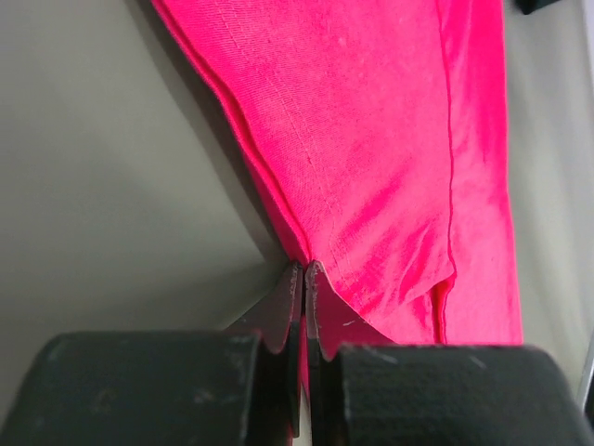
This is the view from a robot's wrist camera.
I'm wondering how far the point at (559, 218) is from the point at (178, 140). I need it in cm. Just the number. 44.0
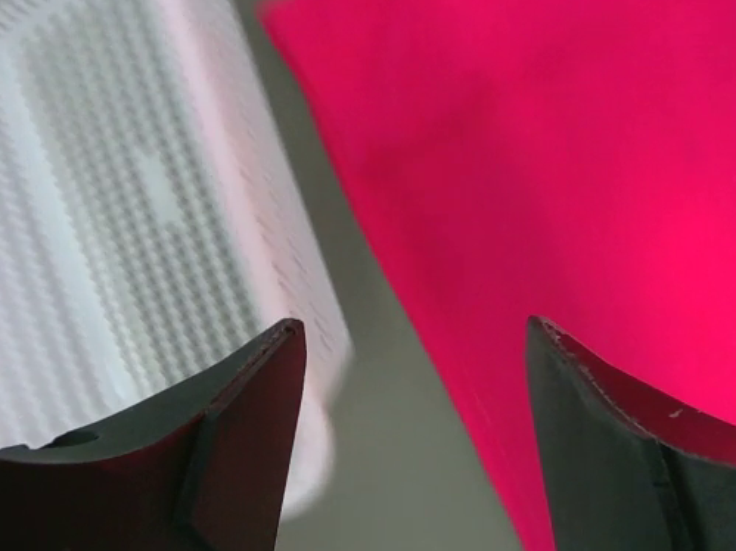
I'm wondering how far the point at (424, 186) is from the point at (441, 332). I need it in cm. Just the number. 7.8
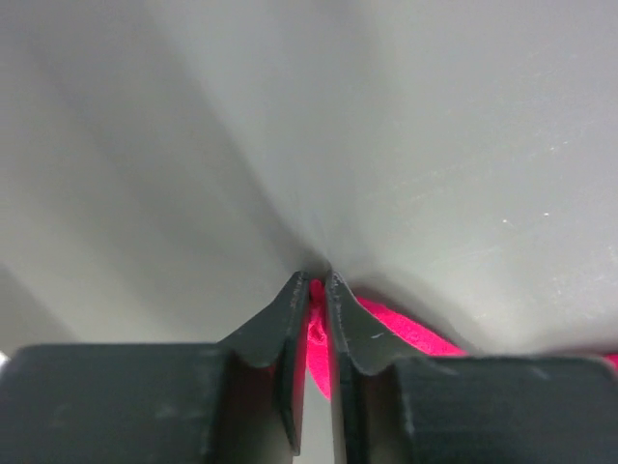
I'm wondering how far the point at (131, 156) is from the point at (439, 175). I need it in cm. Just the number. 10.6
